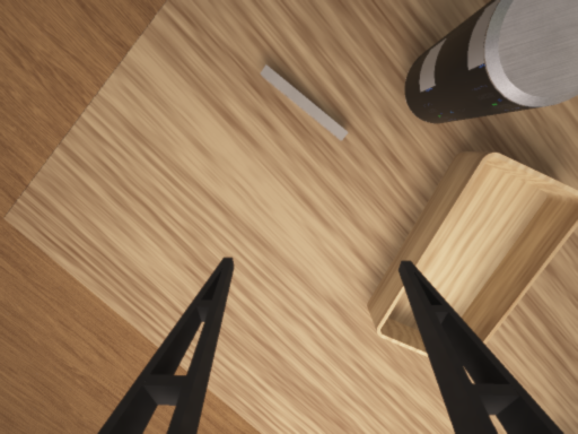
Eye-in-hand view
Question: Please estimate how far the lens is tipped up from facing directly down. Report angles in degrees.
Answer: 15

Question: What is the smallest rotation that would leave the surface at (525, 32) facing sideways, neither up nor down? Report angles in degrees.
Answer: 90

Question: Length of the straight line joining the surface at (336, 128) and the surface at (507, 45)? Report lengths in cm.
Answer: 13.4

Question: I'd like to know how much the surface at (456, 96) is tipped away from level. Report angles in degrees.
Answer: 90

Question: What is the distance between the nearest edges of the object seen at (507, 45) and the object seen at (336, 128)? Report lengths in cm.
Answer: 5.9

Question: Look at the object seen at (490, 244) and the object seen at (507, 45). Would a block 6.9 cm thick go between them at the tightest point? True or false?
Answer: false

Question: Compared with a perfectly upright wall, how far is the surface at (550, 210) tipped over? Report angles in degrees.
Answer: 0

